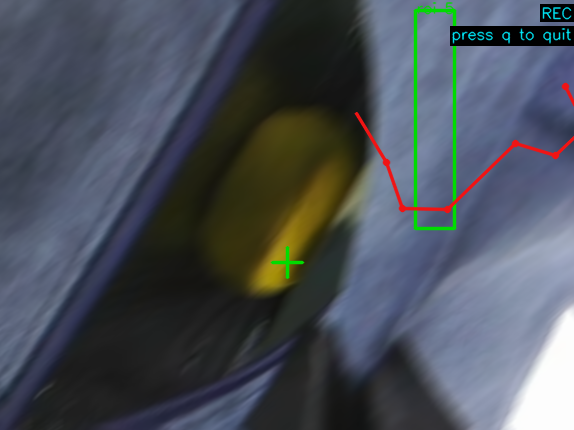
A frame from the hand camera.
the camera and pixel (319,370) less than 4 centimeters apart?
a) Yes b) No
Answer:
b
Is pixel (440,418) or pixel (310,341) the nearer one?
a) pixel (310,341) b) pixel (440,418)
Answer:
b
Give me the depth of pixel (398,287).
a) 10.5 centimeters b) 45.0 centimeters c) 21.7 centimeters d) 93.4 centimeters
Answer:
a
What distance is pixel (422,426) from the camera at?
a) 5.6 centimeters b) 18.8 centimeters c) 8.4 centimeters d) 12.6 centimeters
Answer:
c
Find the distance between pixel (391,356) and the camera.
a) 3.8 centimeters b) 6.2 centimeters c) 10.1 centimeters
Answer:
c
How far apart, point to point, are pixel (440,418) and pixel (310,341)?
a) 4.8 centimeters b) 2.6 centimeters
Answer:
b
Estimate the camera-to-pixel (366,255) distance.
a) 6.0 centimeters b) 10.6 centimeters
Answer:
b
